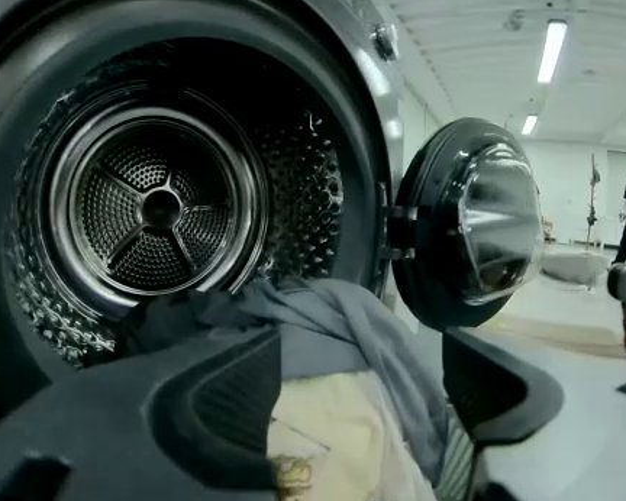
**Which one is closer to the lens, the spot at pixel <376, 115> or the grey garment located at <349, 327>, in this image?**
The grey garment located at <349, 327>.

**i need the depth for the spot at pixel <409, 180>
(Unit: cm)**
30.3 centimeters.

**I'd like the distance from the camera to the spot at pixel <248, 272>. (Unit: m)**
0.668 meters.

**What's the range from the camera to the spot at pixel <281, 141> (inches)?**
19.9 inches.

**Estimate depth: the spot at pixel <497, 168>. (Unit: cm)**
28.8 centimeters.

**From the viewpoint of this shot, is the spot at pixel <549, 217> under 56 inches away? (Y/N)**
N.

